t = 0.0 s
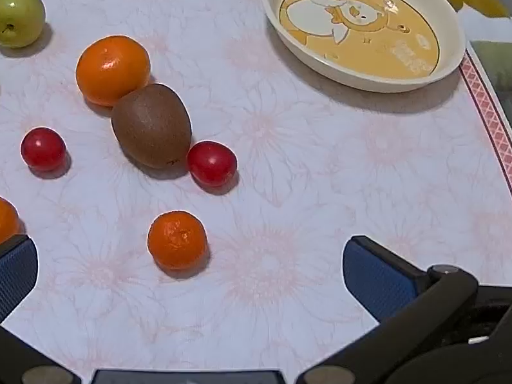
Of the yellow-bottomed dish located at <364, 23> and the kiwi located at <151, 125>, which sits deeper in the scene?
The yellow-bottomed dish
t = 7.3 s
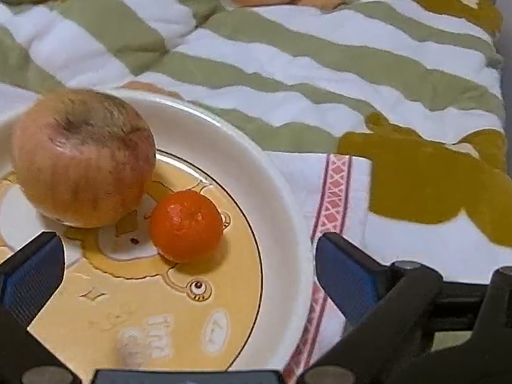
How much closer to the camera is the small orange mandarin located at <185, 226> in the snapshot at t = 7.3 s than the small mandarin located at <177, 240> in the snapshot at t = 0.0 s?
5.3 centimeters
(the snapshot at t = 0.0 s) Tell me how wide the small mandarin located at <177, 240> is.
3.5 centimeters
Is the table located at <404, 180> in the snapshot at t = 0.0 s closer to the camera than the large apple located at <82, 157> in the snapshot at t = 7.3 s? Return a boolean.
False
